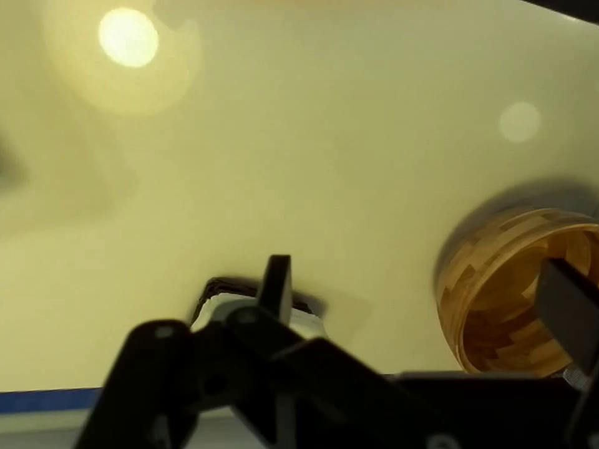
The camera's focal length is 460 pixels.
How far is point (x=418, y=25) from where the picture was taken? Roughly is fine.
53cm
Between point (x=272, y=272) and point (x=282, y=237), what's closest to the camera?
point (x=272, y=272)
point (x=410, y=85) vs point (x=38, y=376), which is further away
point (x=38, y=376)
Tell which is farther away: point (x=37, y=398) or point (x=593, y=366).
point (x=37, y=398)
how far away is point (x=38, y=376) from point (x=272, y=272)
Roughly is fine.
69cm
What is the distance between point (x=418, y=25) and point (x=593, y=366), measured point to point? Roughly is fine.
50cm
